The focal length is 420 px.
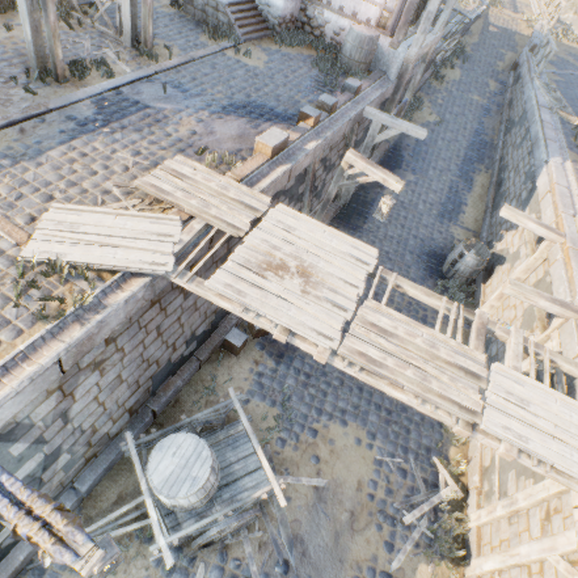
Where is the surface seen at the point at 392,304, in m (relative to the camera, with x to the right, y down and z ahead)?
(2.87, 0.47, 11.84)

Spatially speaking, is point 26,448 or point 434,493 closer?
point 26,448

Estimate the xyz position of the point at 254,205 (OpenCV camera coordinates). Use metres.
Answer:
(-0.61, -1.44, 7.40)

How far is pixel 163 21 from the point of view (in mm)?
12566

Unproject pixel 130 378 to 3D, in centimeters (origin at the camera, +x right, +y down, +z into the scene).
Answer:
(-269, 152, 692)

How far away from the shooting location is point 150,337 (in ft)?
23.0

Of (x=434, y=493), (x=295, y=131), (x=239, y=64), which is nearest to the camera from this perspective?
(x=434, y=493)

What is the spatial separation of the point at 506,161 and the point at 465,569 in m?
14.0

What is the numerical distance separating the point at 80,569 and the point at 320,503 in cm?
485

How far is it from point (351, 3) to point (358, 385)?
11.6m

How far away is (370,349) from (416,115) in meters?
15.4

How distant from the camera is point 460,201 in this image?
15.9 meters

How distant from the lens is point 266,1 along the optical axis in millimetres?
13469

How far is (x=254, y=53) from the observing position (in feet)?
41.6

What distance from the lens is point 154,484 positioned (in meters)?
5.62

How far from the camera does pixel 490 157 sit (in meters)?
17.6

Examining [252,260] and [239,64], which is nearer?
[252,260]

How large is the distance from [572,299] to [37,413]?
9395 millimetres

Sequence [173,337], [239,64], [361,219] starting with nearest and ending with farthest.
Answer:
1. [173,337]
2. [239,64]
3. [361,219]

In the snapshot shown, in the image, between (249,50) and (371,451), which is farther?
(249,50)

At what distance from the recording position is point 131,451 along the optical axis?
19.7ft

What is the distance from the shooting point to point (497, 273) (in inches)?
489

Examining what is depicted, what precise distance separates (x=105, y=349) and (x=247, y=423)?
240cm
